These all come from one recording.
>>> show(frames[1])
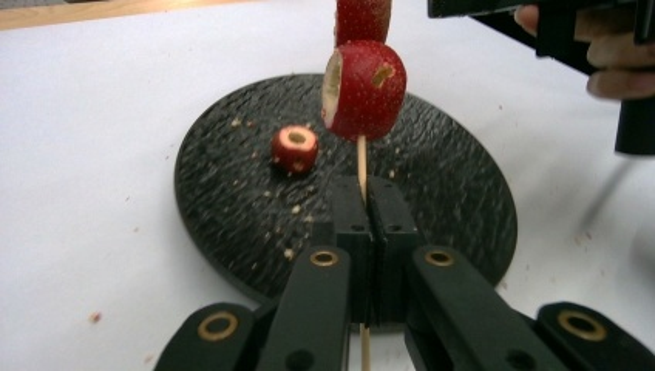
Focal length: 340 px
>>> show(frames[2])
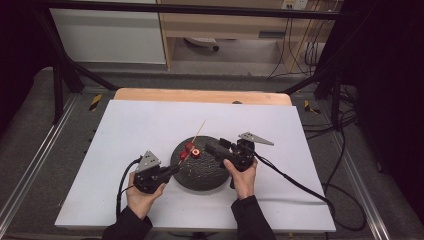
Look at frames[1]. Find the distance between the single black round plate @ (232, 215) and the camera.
Approx. 17.9 cm
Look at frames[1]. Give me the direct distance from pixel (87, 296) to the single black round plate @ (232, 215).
Approx. 7.5 cm
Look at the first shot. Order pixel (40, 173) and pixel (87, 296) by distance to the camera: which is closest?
Pixel (87, 296)
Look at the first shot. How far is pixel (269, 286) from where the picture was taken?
Approx. 15.0 cm
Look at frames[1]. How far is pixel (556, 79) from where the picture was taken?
Approx. 40.0 cm
